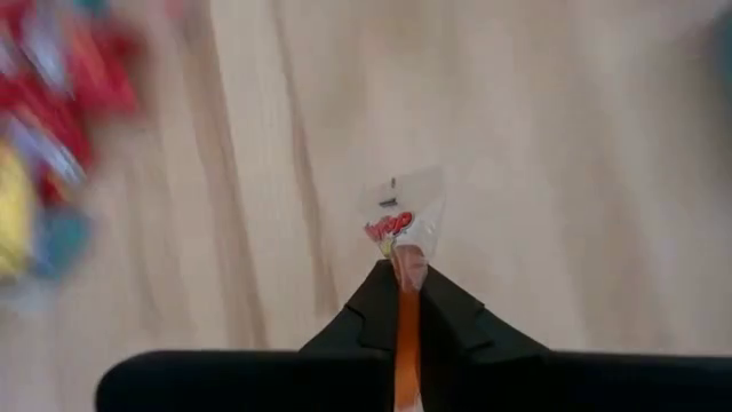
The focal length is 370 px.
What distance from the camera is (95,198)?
0.242 meters

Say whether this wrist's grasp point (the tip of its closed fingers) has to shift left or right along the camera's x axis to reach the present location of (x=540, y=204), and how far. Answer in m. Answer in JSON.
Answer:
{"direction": "right", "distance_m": 0.096}

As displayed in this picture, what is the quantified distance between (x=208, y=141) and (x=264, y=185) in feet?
0.161

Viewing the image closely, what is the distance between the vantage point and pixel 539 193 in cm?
22.7

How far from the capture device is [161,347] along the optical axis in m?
0.229

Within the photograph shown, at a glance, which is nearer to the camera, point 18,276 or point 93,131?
point 18,276

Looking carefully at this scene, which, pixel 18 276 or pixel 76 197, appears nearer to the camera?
pixel 18 276

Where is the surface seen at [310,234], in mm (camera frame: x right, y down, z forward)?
(-35, 16, 232)

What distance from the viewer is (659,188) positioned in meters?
0.223

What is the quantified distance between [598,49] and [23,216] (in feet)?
1.213

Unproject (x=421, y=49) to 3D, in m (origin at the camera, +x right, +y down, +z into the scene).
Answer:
(0.036, -0.104, 0.241)

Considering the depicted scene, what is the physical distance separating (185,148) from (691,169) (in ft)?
1.044

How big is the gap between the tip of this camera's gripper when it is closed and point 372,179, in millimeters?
130

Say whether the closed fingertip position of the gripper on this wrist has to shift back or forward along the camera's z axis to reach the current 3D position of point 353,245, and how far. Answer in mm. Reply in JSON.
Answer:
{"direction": "forward", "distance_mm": 121}

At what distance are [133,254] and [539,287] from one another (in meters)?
0.255

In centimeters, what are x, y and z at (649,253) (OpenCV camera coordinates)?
(16.9, 2.6, 22.0)

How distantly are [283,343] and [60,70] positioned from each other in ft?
0.692

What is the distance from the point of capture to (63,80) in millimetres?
220

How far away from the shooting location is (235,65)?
9.74 inches

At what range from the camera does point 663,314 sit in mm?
215

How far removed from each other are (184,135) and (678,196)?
12.32 inches

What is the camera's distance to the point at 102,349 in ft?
0.757

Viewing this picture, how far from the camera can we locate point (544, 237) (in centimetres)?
22.4

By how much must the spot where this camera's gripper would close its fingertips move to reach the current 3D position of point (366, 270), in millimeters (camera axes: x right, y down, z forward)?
(-11, 19, 119)
